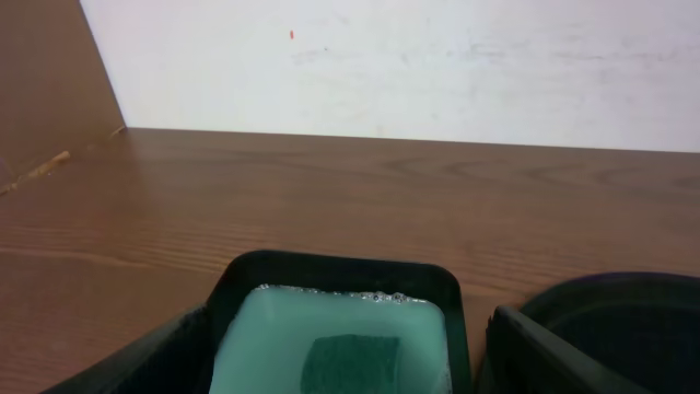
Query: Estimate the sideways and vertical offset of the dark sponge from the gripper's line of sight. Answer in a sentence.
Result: It needs 0.0 in right and 5.0 in down.
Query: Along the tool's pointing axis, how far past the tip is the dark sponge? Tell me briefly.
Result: 3.5 in ahead.
